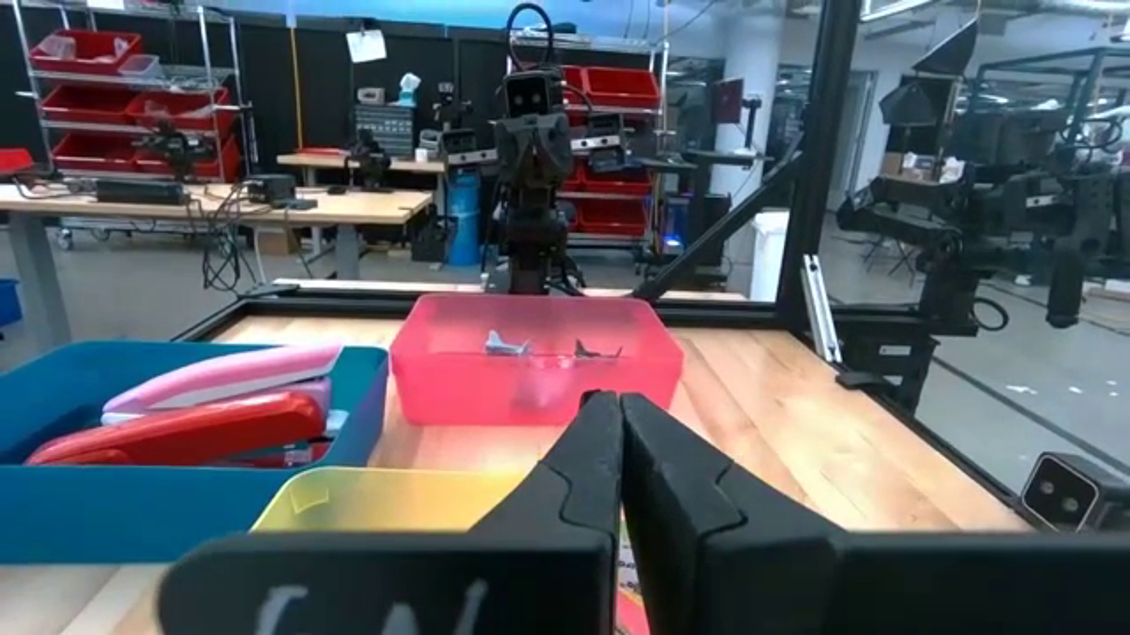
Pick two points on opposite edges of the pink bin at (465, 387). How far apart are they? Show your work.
Physical span ≈ 24.4 cm
Opposite edges: (391, 358), (682, 358)
Span in the image = 682 − 391 = 291 px
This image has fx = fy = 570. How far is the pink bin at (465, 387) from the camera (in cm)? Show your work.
Depth = focal length × physical span / span in the image = 570 × 24.4 / 291 = 47.8 cm
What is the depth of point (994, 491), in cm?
43.6
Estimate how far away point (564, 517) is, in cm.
6.1
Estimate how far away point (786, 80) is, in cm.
472.7
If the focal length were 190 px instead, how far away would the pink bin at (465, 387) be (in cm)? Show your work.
Depth = focal length × physical span / span in the image = 190 × 24.4 / 291 = 15.9 cm
